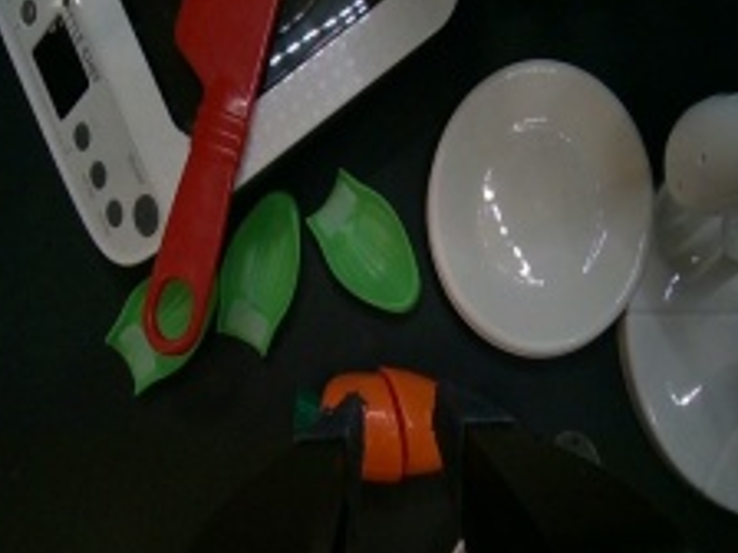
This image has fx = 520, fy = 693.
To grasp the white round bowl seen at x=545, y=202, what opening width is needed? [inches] Just about 3.8in.
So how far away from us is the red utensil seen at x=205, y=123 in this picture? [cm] 21.5cm, roughly.
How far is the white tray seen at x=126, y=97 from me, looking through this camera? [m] 0.227m.
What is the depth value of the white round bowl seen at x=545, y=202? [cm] Approximately 22.8cm.
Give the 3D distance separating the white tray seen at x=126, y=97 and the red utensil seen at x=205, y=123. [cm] Best guess: 4.3cm.
